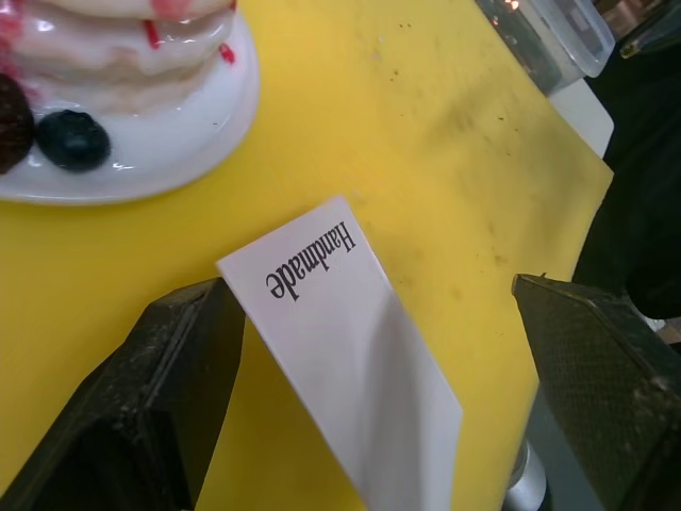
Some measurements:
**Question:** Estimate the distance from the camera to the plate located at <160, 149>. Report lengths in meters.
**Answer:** In this image, the depth of the plate located at <160, 149> is roughly 0.107 m.

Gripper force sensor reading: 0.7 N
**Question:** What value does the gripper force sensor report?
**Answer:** 0.7 N

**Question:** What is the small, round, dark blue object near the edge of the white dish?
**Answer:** It appears to be a blueberry.

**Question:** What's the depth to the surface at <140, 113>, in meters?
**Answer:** The surface at <140, 113> lies at roughly 0.105 m from the camera.

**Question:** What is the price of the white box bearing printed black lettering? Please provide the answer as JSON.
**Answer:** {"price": null, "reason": "The price cannot be determined from the photo."}

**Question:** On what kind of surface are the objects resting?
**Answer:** The objects are resting on a flat yellow surface.

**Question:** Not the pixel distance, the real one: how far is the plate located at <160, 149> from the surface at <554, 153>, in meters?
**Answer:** The estimated distance from the surface at <554, 153> to the plate located at <160, 149> is 0.281 m.

